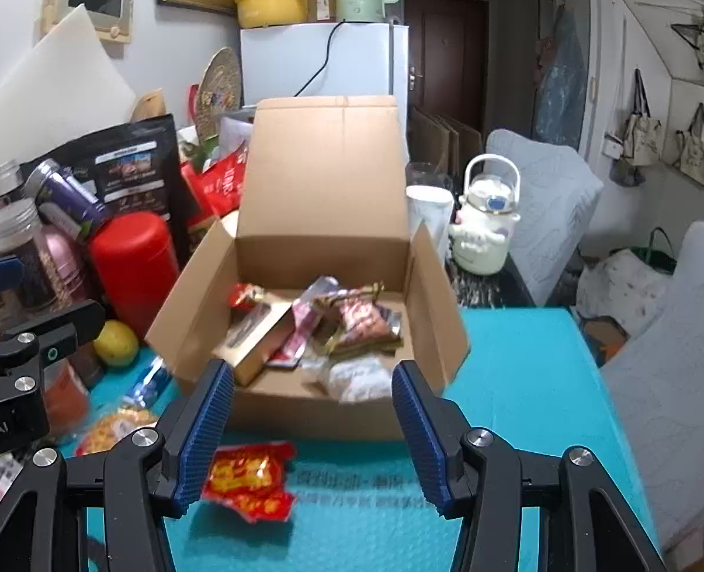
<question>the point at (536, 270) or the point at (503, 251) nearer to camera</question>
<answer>the point at (503, 251)</answer>
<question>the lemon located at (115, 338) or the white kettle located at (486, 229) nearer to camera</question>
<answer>the lemon</answer>
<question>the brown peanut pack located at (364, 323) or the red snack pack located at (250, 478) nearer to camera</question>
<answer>the red snack pack</answer>
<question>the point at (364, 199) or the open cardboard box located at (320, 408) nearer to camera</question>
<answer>the open cardboard box located at (320, 408)</answer>
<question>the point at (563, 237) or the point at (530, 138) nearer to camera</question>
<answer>the point at (563, 237)</answer>
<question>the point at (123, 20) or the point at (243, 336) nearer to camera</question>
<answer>the point at (243, 336)</answer>
